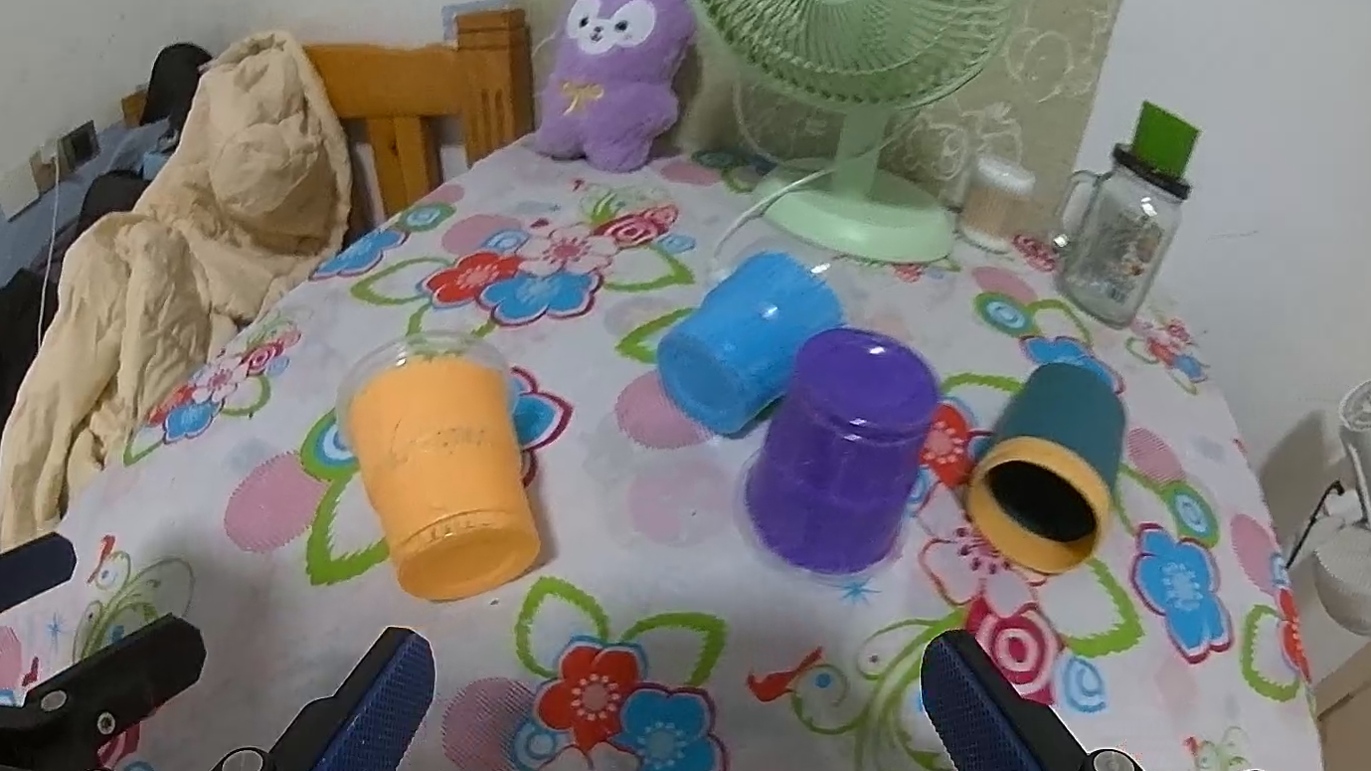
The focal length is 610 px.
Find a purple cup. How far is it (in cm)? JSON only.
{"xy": [841, 450], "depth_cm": 19.5}
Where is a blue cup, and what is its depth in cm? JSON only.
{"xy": [742, 355], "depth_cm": 25.4}
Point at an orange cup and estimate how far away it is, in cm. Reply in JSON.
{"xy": [443, 470], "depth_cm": 19.4}
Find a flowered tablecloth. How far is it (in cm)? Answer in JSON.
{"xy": [642, 738], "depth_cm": 19.1}
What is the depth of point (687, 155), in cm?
55.2
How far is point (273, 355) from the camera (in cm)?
31.4
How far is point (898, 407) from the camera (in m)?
0.191
